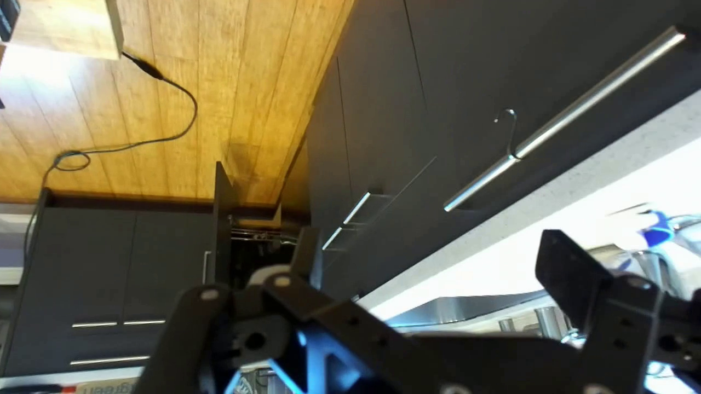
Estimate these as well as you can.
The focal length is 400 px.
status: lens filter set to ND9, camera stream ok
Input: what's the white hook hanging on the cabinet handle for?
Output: Can't tell its use, but the hook is metallic, not white.
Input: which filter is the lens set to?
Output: The lens filter is set to ND9.
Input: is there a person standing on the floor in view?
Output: No, nobody there.
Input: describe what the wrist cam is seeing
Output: A tilted view of a room with dark cabinets with metal bar handles, a shiny wooden plank floor with a black cable on it, a bright countertop on the right, and black gripper parts along the bottom.
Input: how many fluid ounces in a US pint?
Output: 16 US fluid ounces
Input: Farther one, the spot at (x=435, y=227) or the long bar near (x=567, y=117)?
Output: The spot at (x=435, y=227).
